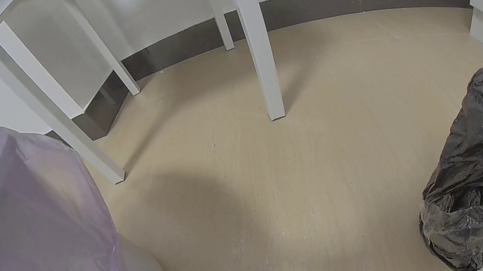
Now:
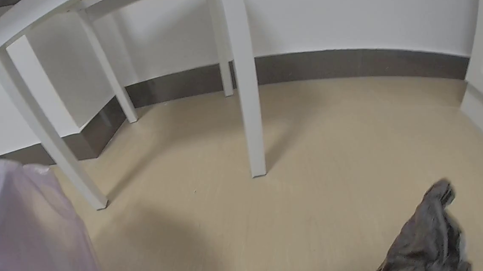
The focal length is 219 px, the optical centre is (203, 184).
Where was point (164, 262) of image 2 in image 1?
[194, 221]
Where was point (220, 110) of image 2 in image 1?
[224, 64]
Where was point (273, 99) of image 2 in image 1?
[279, 44]
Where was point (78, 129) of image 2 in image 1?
[82, 110]
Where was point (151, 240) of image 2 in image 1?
[177, 201]
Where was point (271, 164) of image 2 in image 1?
[289, 105]
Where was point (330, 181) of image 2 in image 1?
[354, 113]
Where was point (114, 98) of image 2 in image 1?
[112, 73]
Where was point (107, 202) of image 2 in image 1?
[125, 174]
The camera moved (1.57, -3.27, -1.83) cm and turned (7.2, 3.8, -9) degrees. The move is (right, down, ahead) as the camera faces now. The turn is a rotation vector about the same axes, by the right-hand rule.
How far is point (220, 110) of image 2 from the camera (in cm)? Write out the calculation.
In image 1: (224, 64)
Lens distortion: too large to triangulate
Estimated depth ≈ 61.1 cm
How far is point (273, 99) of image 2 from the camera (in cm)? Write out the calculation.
In image 1: (279, 44)
Lens distortion: too large to triangulate
Estimated depth ≈ 58.1 cm
